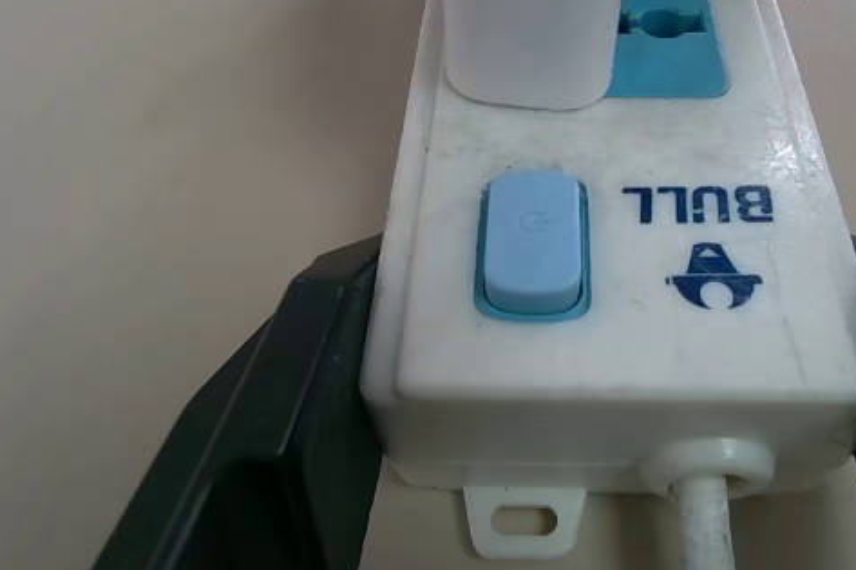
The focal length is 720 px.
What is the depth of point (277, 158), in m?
0.139
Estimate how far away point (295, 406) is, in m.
0.064
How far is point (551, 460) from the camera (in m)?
0.087
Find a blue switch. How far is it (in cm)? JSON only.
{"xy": [531, 250], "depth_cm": 8.4}
